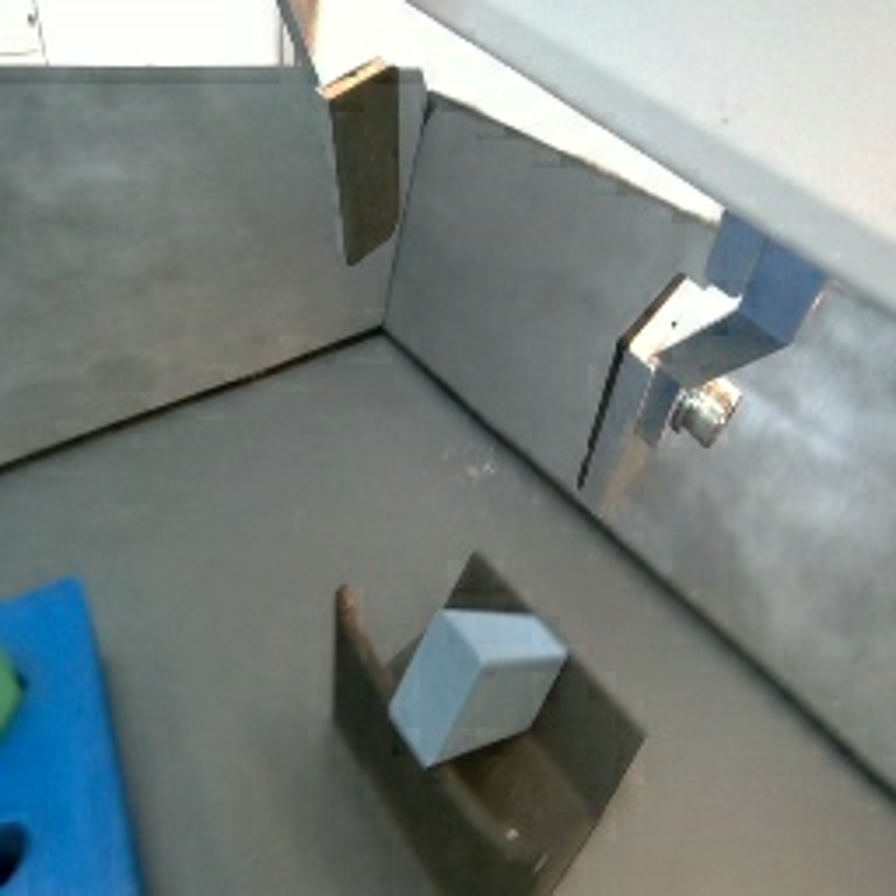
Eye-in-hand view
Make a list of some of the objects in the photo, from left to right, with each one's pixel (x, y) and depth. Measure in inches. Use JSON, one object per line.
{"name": "blue plastic board", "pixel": [64, 831], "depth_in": 7.7}
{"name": "light blue block", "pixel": [474, 680], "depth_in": 8.2}
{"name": "dark metal channel", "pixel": [512, 817], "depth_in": 10.4}

